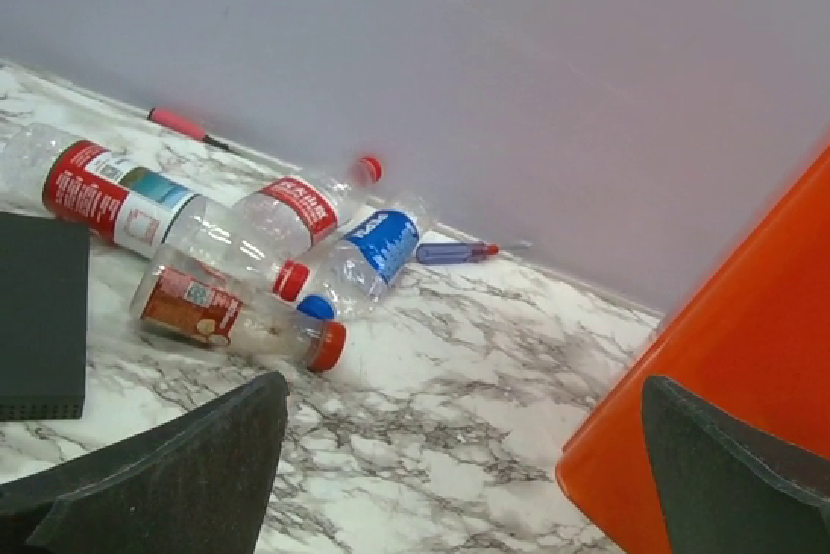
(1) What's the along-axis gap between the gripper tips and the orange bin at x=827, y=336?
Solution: 14.3 cm.
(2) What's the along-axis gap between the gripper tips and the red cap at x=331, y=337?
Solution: 20.3 cm.
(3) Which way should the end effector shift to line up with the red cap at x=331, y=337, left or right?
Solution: Left.
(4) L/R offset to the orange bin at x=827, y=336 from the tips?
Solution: Right 21.6 cm.
